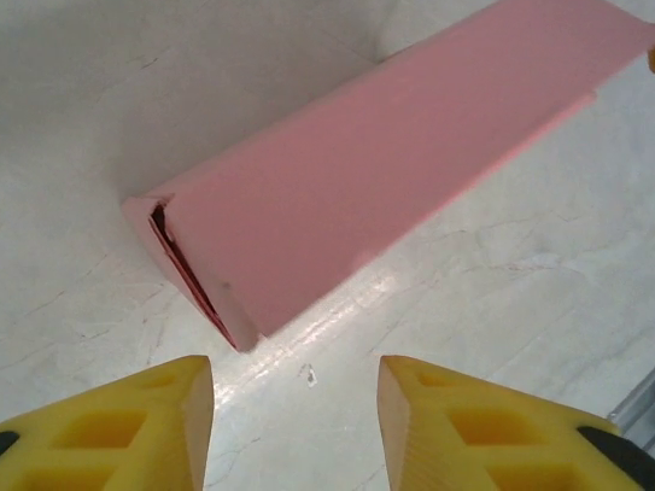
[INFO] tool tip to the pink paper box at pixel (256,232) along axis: 0.8 in
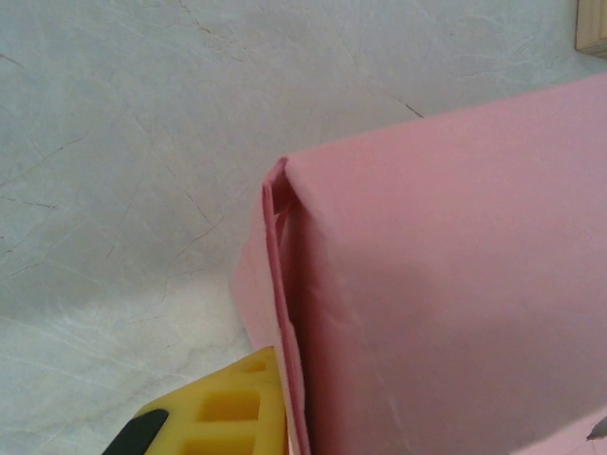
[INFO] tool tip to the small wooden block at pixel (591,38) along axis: 5.5 in
